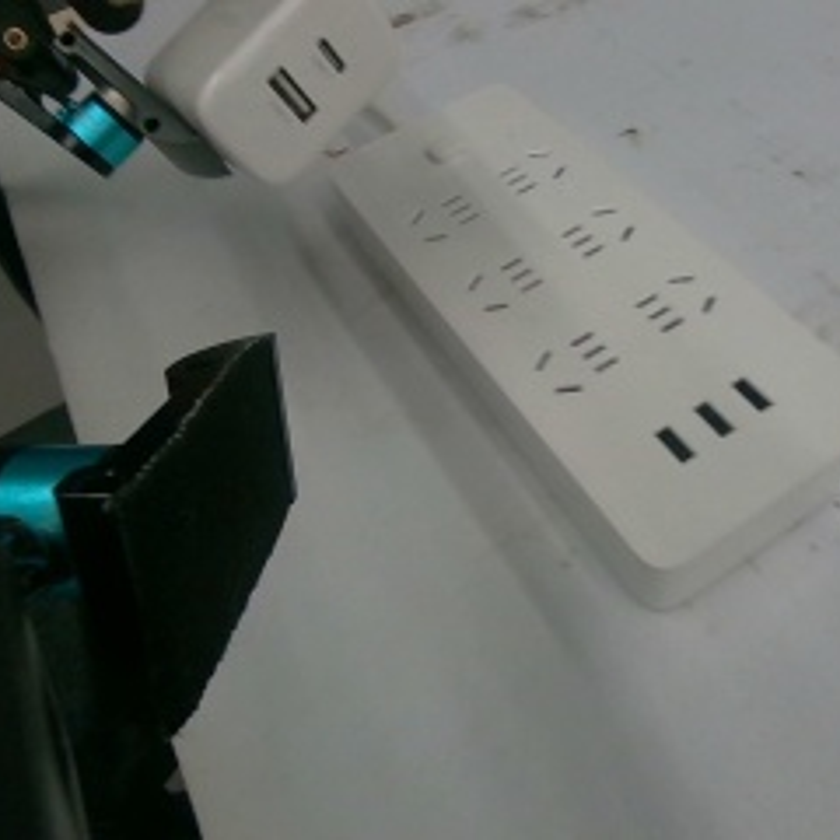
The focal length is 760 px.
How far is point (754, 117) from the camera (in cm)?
33.1
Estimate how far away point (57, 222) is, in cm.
35.4
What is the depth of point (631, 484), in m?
0.21
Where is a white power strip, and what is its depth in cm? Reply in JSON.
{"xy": [673, 400], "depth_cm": 21.9}
